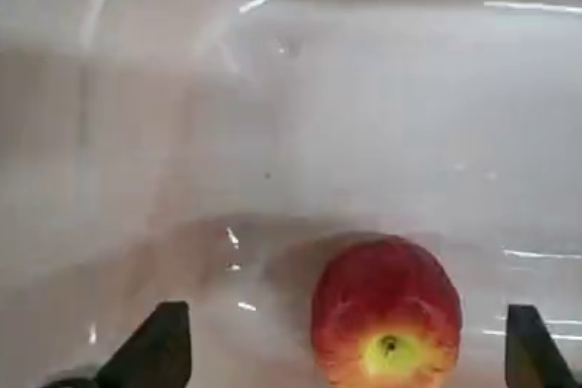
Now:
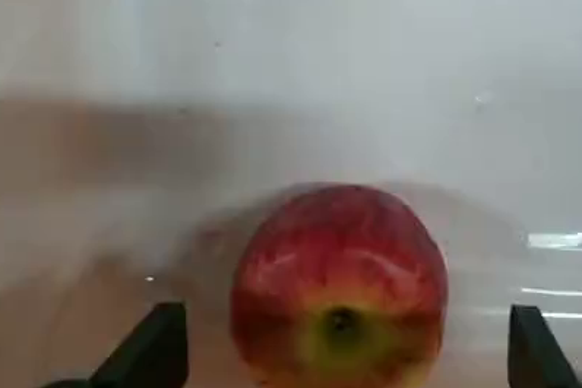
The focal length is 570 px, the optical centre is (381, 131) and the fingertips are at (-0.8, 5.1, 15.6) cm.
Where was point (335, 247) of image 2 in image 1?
[392, 294]
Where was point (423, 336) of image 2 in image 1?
[447, 354]
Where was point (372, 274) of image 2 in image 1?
[416, 313]
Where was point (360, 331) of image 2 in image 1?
[405, 350]
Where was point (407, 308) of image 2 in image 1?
[438, 336]
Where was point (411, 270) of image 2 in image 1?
[442, 310]
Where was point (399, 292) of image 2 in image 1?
[434, 325]
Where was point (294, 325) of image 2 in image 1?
[360, 345]
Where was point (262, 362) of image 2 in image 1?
[334, 369]
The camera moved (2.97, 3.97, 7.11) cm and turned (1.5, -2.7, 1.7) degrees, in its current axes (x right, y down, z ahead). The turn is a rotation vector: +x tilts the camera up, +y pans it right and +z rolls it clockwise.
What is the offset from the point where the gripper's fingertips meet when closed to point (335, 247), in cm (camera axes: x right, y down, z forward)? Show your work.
Same point in image 1: (392, 294)
Lens distortion: small
With the camera's turn undone = (392, 294) rotated by (-1.5, 2.7, -1.7) degrees = (424, 310)
Shift in x = 424 - 335 = 89 px
Pixels from centre = 424 - 381 = 43 px
Depth = (focal length * move right - pixels from centre * move ahead) / shift = (570 * 2.97 - 43 * 7.11) / 89 = (1692.9 - 305.73) / 89 = 1387.17 / 89 = 15.6 cm
Right of the camera = (x - centre x) * depth / focal length = (335 - 381) * 15.6 / 570 = -1.3 cm
Down from the camera = (y - centre y) * depth / focal length = (247 - 131) * 15.6 / 570 = 3.2 cm
Offset = (right, down, depth) - fingertips = (-1.3, 3.2, 15.6) - (-0.8, 5.1, 15.6) = (-0.5, -1.9, 0.0) cm
Between the fingers? no
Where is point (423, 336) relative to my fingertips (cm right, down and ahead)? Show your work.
Same point in image 1: (447, 354)
Lens distortion: small
With the camera's turn undone = (447, 354) rotated by (-1.5, 2.7, -1.7) degrees = (482, 371)
Shift in x = 482 - 423 = 59 px
Pixels from centre = 482 - 381 = 101 px
Depth = (focal length * move right - pixels from centre * move ahead) / shift = (570 * 2.97 - 101 * 7.11) / 59 = (1692.9 - 718.11) / 59 = 974.79 / 59 = 16.5 cm
Right of the camera = (x - centre x) * depth / focal length = (423 - 381) * 16.5 / 570 = 1.2 cm
Down from the camera = (y - centre y) * depth / focal length = (336 - 131) * 16.5 / 570 = 5.9 cm
Offset = (right, down, depth) - fingertips = (1.2, 5.9, 16.5) - (-0.8, 5.1, 15.6) = (2.0, 0.8, 0.9) cm
Between the fingers? maybe
